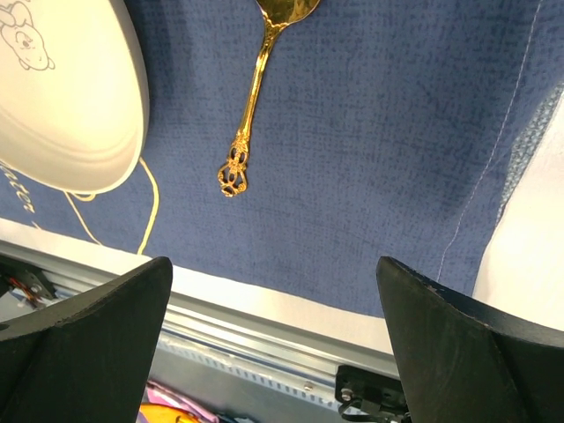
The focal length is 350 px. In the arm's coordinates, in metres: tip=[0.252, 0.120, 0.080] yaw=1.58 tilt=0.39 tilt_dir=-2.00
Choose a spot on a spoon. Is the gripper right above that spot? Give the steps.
Spoon: pixel (253, 97)
Going straight down, the gripper lands at: (314, 180)
Error right in the image ~ -0.035 m
Error up in the image ~ 0.044 m
Image right, in the arm's axes = (cos(yaw), sin(yaw)) = (cos(1.58), sin(1.58)) = (-0.009, 1.000)
Image up, in the arm's axes = (-sin(yaw), cos(yaw)) = (-1.000, -0.009)
Move = error right * image right + error up * image up = -0.035 * (-0.009, 1.000) + 0.044 * (-1.000, -0.009) = (-0.044, -0.035) m
Target = tip + move = (0.252, 0.120) + (-0.044, -0.035) = (0.208, 0.085) m
Length of the move = sqrt((-0.044)**2 + (-0.035)**2) = 0.056 m
Lined up (within 0.02 m)? 0.056 >= 0.02, so no
